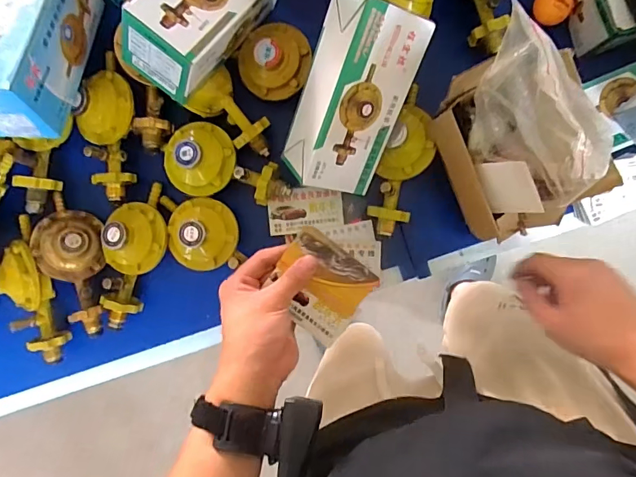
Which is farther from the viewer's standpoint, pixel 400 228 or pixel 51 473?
pixel 51 473

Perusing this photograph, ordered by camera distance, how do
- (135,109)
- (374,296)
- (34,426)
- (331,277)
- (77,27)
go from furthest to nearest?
1. (34,426)
2. (374,296)
3. (135,109)
4. (77,27)
5. (331,277)

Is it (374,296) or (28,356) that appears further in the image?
(374,296)

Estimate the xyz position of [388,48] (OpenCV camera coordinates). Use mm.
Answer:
(64, -173, 408)

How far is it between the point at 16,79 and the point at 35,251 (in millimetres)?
196

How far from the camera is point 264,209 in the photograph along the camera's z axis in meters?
0.54

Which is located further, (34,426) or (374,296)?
(34,426)

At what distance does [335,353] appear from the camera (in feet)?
2.58

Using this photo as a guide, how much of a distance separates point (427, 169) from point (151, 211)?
0.32m

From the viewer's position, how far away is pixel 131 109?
1.665 feet

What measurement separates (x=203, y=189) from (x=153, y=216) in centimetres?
6.9

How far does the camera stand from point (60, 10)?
1.460 ft

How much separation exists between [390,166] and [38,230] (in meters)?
0.41

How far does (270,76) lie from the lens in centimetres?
50.0

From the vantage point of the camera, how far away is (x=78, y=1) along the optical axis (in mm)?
474

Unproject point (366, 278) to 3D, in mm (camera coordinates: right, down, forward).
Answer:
(44, 37, 411)

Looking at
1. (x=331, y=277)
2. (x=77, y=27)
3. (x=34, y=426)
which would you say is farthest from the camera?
(x=34, y=426)

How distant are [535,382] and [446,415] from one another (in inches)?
6.01

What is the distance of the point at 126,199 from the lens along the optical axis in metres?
0.54

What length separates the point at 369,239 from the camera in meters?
0.53

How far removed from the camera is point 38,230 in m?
0.51

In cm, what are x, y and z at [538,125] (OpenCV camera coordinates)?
(19.6, -10.0, 39.7)

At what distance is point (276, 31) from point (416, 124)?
0.612 ft
